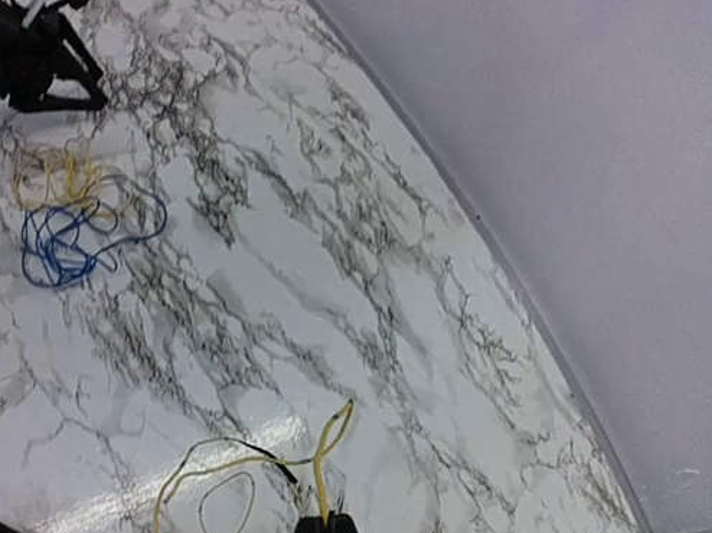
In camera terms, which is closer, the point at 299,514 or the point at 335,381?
the point at 299,514

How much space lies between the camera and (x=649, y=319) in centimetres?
50.4

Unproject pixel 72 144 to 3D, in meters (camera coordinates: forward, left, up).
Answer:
(0.460, 0.299, 0.133)

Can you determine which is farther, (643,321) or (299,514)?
(643,321)

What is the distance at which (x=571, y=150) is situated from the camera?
533 mm

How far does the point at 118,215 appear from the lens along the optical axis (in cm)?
44.6

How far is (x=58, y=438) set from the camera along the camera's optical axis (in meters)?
0.33

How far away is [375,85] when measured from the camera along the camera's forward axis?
731 millimetres

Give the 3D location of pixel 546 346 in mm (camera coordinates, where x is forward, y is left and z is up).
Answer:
(596, -244, -99)

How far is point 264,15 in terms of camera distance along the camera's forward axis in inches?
27.64

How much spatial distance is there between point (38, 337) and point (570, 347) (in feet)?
1.97

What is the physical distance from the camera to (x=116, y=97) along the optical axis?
513 mm

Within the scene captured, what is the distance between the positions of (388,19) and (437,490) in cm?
63.6

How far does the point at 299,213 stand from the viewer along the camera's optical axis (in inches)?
21.09

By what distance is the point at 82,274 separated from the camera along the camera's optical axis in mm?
403

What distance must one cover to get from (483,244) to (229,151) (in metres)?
0.34

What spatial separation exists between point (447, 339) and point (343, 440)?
6.69 inches

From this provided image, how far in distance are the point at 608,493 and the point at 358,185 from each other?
50.0 centimetres

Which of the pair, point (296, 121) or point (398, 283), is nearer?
point (398, 283)

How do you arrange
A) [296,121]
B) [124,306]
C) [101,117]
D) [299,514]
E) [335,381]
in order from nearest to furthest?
[299,514], [124,306], [335,381], [101,117], [296,121]

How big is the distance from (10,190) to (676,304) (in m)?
0.71

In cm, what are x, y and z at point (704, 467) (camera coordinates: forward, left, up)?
(47.0, -42.9, -23.7)

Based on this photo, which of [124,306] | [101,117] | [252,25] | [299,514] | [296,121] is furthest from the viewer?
[252,25]
